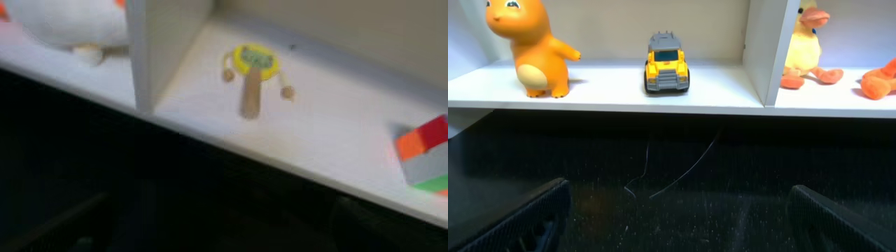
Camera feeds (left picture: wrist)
The planar move that aligns the end effector with the small rattle drum at (254, 73) is 2.8 cm to the right and 1.2 cm up.
I need to move sideways to line up with the colour cube at (426, 160), and the move is 17.5 cm to the right.
From where the picture was taken, the colour cube at (426, 160) is about 19.9 cm away.
